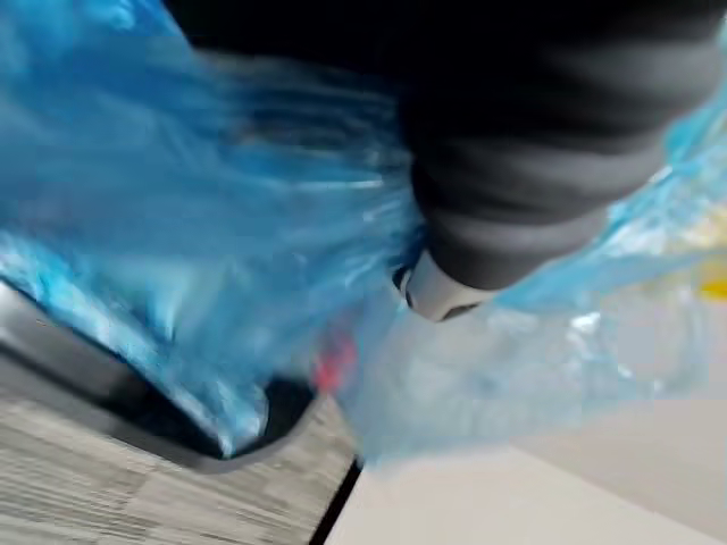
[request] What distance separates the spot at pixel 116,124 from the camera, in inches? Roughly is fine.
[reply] 3in.
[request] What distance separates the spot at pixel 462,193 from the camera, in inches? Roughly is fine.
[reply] 2in.
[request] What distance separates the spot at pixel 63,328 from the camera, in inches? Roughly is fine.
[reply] 6in.
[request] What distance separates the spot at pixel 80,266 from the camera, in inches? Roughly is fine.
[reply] 4in.
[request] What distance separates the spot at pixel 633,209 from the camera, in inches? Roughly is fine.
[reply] 5in.
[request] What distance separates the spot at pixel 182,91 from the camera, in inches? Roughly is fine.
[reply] 3in.
